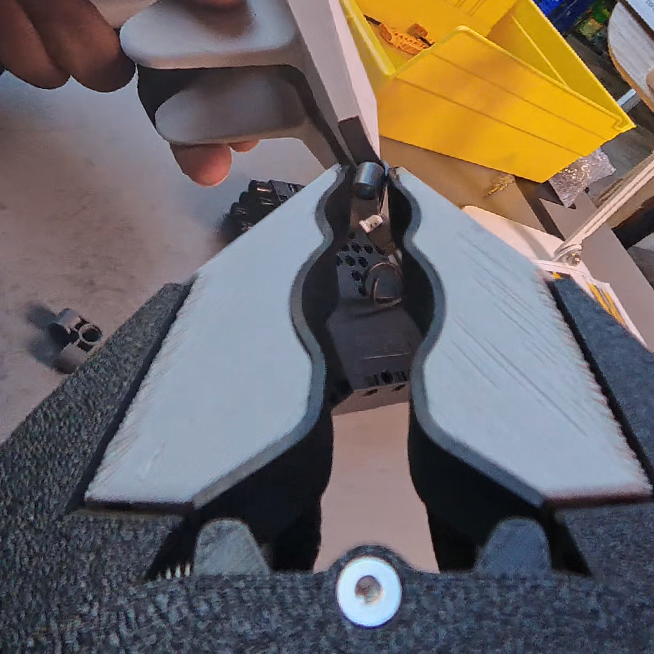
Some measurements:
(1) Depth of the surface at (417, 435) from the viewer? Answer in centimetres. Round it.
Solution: Approximately 8 cm.
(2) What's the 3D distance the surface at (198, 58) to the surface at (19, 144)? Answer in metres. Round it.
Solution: Around 0.11 m, point to point.
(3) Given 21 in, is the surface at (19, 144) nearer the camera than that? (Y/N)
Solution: Y
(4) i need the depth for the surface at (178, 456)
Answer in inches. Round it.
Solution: About 3 in from the camera.
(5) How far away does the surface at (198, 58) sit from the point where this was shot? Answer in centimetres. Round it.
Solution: About 14 cm from the camera.
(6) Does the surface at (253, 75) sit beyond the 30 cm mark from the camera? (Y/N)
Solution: N
